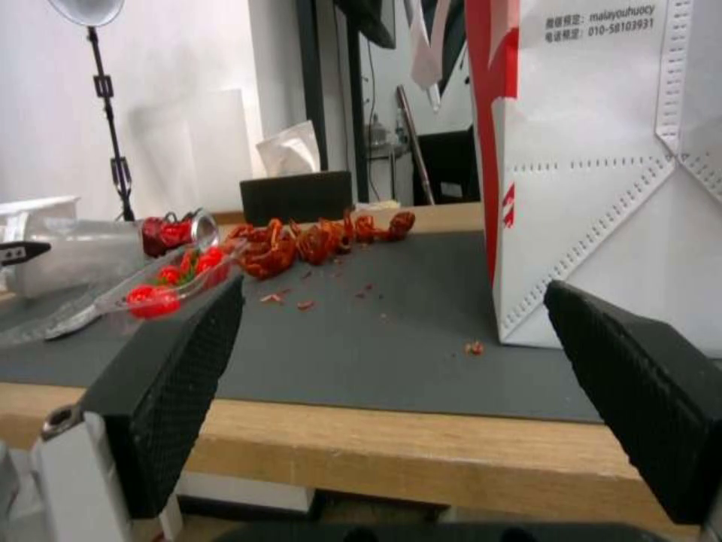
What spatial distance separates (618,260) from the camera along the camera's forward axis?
0.761 ft

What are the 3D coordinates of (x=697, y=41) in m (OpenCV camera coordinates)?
(0.185, -0.096, 0.201)

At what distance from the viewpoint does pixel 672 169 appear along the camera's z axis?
215 mm

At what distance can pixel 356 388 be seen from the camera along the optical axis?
0.243 metres

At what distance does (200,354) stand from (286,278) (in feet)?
1.258

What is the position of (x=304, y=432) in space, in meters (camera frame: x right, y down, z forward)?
(-0.034, 0.070, 0.213)

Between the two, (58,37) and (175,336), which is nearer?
(175,336)

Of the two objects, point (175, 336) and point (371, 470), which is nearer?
point (175, 336)

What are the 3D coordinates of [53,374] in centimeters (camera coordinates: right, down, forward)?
(-26.7, 6.6, 31.3)

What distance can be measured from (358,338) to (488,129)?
0.159 meters

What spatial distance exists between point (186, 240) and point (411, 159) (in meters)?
2.385

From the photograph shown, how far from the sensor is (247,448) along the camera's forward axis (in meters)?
0.214

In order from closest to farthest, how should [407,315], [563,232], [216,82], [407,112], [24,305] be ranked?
[563,232] < [407,315] < [24,305] < [216,82] < [407,112]

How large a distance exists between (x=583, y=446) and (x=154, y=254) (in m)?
0.636

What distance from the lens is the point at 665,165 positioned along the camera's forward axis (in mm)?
216

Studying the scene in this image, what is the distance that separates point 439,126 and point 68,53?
2.353m

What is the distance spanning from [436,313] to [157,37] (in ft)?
3.028

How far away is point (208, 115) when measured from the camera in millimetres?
866

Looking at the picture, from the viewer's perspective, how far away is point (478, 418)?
0.204 meters

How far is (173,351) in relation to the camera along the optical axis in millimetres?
81

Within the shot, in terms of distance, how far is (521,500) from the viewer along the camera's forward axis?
0.173 m

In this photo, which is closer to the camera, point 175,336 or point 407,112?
point 175,336

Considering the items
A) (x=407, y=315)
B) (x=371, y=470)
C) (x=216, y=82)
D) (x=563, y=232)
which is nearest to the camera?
(x=371, y=470)
